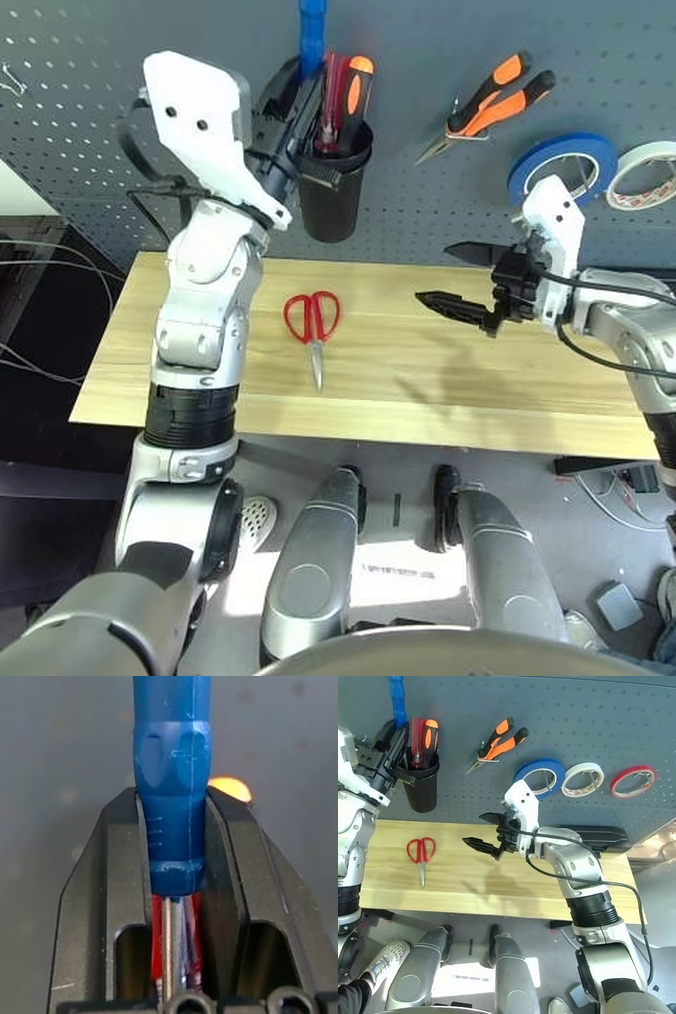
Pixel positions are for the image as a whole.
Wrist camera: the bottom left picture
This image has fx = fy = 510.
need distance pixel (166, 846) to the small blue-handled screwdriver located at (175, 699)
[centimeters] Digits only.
3.3
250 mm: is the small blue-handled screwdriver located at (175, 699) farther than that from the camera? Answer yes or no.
No
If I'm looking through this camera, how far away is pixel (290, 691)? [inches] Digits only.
7.3
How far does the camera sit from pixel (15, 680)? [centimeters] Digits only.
14.9
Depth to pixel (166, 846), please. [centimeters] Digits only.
11.7
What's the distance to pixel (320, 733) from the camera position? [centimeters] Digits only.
19.8
